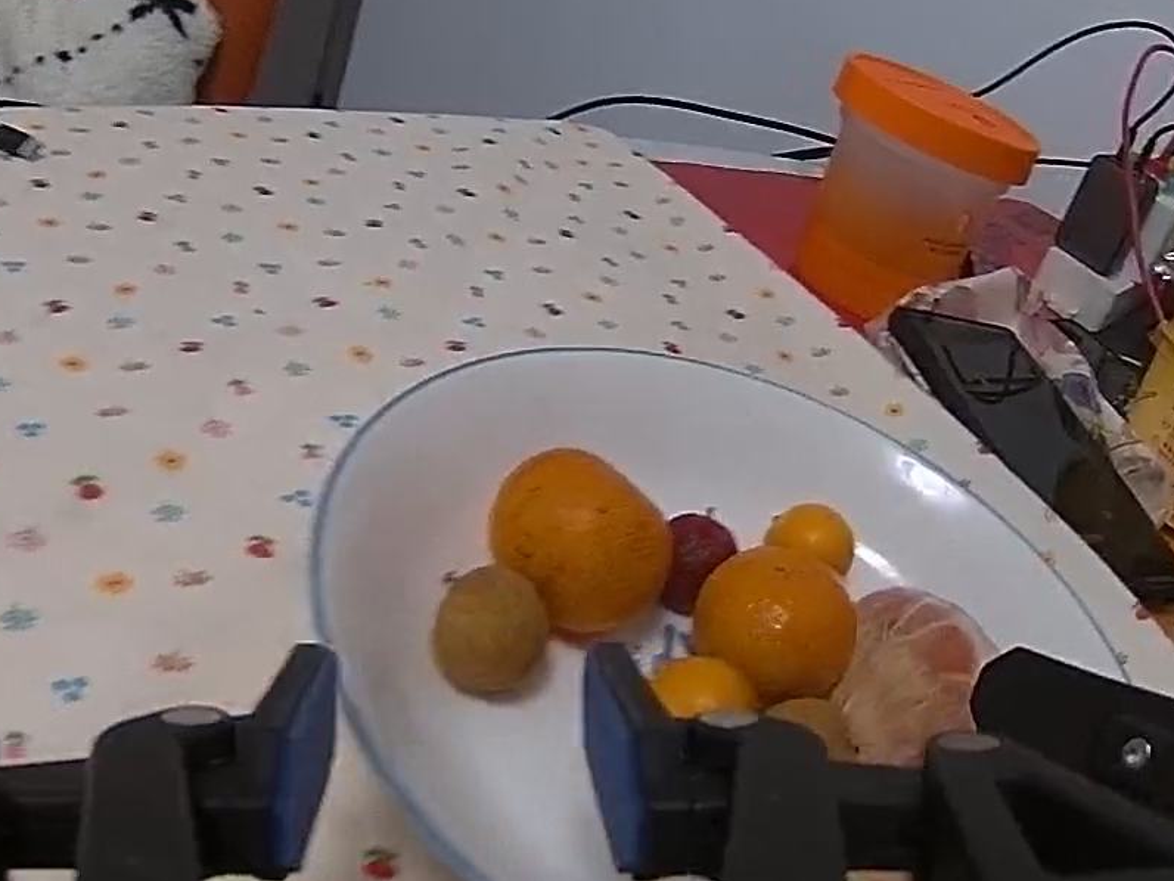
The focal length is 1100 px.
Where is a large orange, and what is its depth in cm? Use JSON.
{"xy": [773, 613], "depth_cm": 23.5}
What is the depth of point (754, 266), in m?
0.472
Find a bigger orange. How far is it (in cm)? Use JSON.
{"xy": [577, 527], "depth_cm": 23.5}
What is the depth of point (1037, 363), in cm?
44.7
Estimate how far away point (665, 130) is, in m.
1.218
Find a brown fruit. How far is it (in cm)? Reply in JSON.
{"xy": [487, 626], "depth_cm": 22.1}
